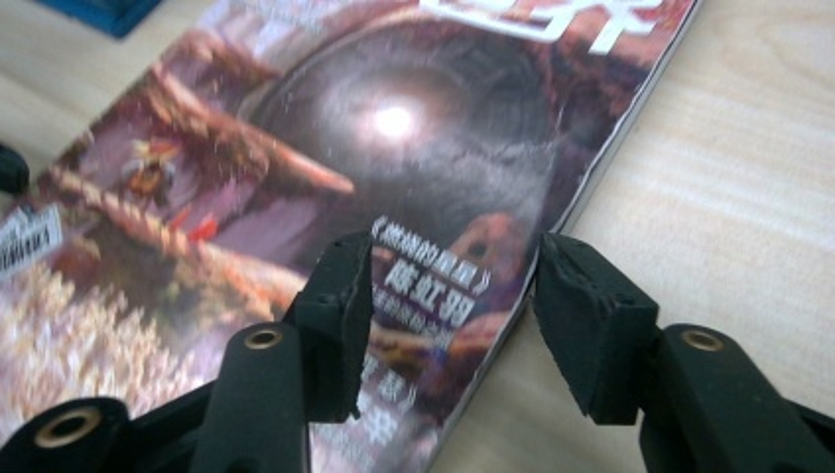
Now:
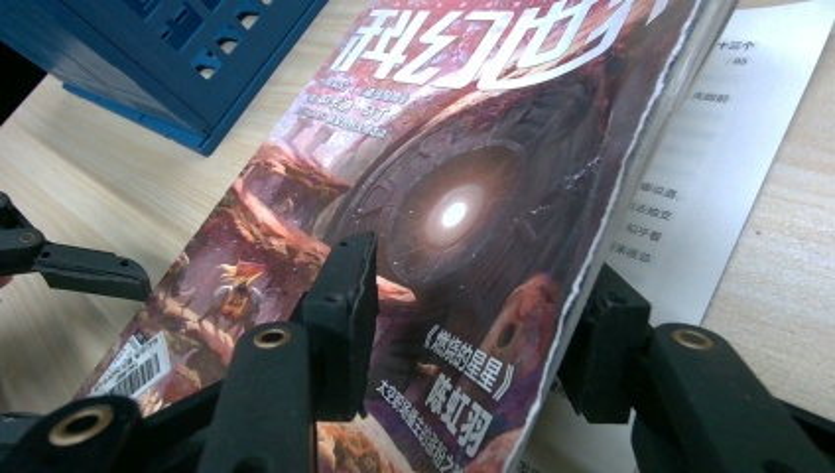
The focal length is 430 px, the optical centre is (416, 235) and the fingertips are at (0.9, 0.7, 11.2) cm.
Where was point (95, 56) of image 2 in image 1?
out of view
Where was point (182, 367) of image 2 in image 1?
[77, 237]
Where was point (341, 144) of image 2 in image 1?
[274, 34]
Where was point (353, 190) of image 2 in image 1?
[284, 77]
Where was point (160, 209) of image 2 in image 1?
[57, 90]
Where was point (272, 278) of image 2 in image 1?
[189, 155]
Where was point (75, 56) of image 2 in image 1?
out of view
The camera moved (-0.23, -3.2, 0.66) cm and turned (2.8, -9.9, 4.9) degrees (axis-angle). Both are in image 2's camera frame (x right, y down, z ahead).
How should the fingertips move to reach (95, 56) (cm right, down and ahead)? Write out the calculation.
Match in image 1: out of view, so can't triangulate
Estimated depth ≈ 19.1 cm
Right of the camera ≈ -14.4 cm
Down from the camera ≈ -8.1 cm
From the fingertips = (right, down, depth) − fingertips = (-14.4, -8.1, 19.1) − (0.9, 0.7, 11.2) = (-15.3, -8.8, 7.9) cm
Between the fingers? no
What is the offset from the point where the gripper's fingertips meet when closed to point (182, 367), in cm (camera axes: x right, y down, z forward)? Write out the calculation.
Match in image 1: (77, 237)
Lens distortion: small
Without the rotation = (77, 237) rotated by (-2.8, 9.9, -4.9) degrees = (185, 280)
Disparity in y = 280 − 367 = -87 px
Pixels from centre = 280 − 235 = 45 px
Depth = (focal length × move down − pixels from centre × move ahead) / disparity = (430 × (-3.2) − 45 × 0.66) / (-87) = (-1376 − 29.7) / (-87) = -1405.7 / (-87) = 16.2 cm
Right of the camera = (x − centre x) × depth / focal length = (182 − 416) × 16.2 / 430 = -8.8 cm
Down from the camera = (y − centre y) × depth / focal length = (367 − 235) × 16.2 / 430 = 5.0 cm
From the fingertips = (right, down, depth) − fingertips = (-8.8, 5.0, 16.2) − (0.9, 0.7, 11.2) = (-9.7, 4.3, 5.0) cm
Between the fingers? no
